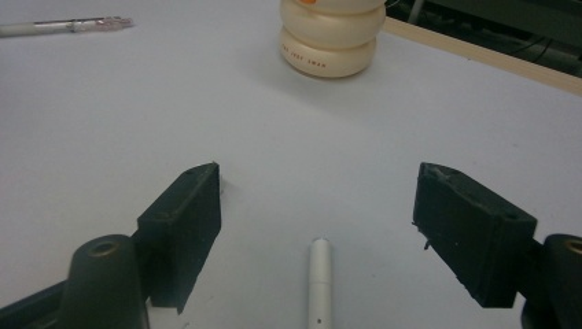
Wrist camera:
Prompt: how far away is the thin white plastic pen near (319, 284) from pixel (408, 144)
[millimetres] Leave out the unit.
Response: 147

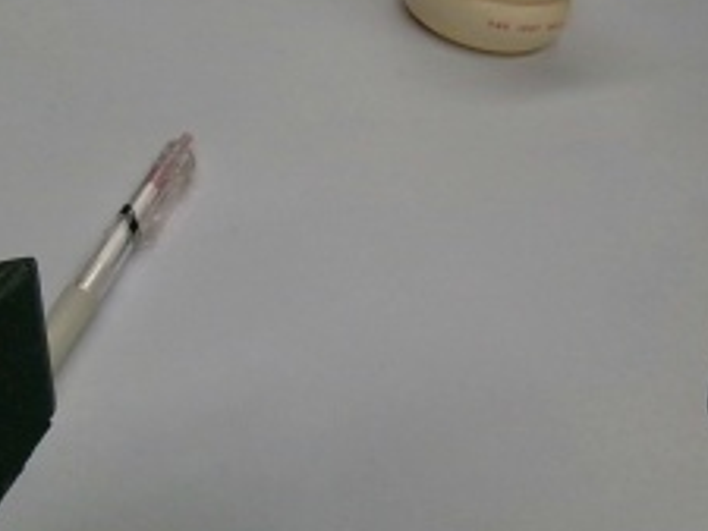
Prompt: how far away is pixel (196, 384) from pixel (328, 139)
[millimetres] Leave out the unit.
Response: 145

